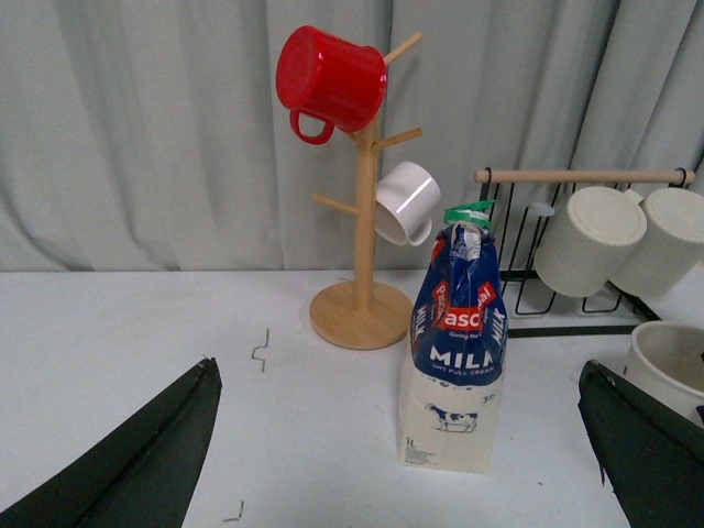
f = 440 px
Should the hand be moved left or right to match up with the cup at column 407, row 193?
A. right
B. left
A.
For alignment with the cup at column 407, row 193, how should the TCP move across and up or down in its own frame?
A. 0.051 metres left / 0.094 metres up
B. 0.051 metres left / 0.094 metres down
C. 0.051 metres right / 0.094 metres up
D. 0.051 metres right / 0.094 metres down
D.
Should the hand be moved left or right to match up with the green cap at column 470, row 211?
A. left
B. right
B.
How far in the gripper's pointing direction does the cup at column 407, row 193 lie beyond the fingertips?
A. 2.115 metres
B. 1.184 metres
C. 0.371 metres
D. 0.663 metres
C.
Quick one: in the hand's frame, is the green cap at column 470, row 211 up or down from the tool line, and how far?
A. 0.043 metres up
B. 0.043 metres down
B.
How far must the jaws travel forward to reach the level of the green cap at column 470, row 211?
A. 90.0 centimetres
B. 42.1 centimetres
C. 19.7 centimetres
C.
